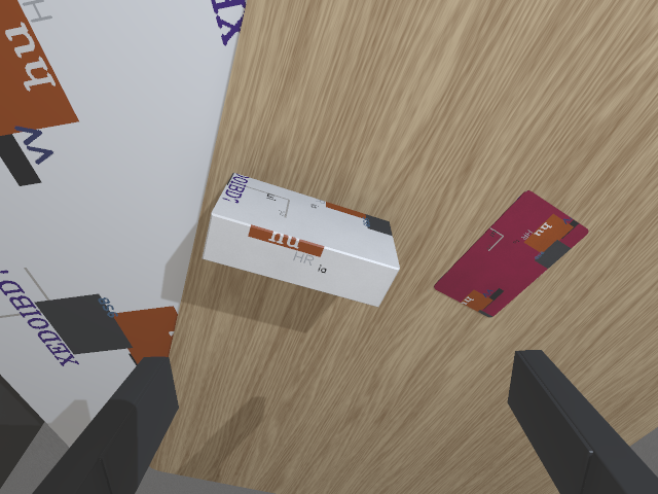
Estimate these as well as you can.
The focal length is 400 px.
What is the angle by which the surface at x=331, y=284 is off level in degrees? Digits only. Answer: 0
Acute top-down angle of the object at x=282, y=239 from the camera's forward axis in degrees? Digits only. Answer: 72
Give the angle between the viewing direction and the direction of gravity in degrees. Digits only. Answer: 33
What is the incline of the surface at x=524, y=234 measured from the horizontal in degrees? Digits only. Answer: 0
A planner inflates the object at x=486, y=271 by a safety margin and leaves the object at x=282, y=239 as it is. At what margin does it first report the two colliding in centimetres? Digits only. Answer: 5.0
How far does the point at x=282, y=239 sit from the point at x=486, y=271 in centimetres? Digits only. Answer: 14.6
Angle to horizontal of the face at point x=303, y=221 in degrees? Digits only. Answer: 90
